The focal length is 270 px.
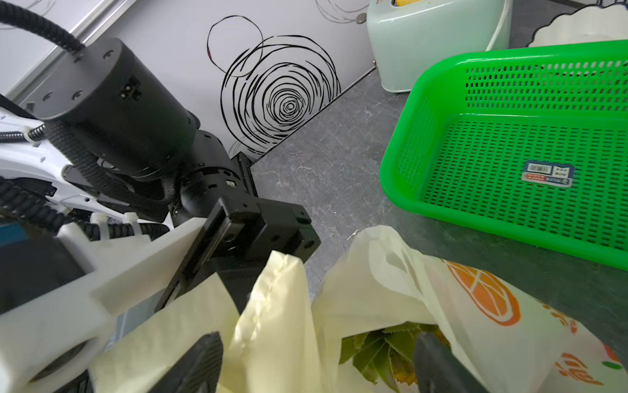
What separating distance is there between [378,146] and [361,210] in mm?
135

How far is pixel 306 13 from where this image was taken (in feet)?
1.91

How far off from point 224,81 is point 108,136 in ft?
1.75

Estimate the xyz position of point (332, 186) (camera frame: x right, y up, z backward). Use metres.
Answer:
(0.039, 0.020, -0.548)

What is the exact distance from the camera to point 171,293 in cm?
14.3

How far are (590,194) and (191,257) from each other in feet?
1.52

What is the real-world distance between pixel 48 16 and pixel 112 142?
52.6cm

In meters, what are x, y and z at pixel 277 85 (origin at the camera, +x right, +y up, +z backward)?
(-0.090, 0.259, -0.666)

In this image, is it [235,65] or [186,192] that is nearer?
[186,192]

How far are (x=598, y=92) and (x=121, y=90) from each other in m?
0.53

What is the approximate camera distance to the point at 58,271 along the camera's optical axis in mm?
98

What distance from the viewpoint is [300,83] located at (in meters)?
0.68

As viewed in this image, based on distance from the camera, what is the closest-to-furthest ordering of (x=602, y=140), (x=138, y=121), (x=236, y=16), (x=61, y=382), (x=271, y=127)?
1. (x=61, y=382)
2. (x=138, y=121)
3. (x=602, y=140)
4. (x=236, y=16)
5. (x=271, y=127)

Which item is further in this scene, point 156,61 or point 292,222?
point 156,61

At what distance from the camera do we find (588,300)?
0.30 m

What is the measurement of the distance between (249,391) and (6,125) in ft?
1.06

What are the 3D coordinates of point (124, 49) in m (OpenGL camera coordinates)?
(-0.098, 0.071, -0.139)

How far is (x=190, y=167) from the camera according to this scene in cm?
18.3

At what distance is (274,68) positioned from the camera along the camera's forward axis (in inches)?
25.11

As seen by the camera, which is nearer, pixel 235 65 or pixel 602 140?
pixel 602 140

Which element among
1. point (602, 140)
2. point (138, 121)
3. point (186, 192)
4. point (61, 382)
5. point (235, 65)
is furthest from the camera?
point (235, 65)

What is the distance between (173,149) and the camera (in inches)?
6.63

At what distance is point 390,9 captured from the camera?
445 millimetres
